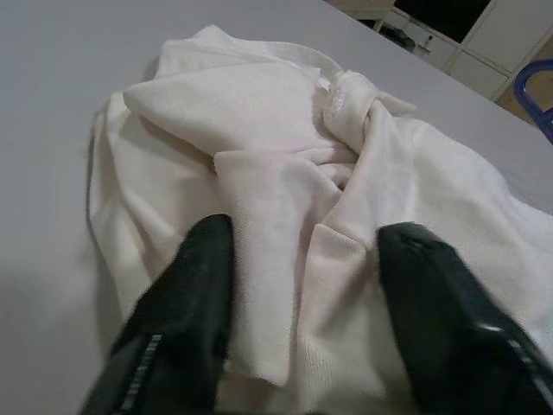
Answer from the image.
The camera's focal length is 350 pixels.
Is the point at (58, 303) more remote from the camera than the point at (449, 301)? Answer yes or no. Yes
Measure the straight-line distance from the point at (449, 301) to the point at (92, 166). Approximately 14.7 cm
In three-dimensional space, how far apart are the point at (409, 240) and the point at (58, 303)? Approximately 10.4 cm
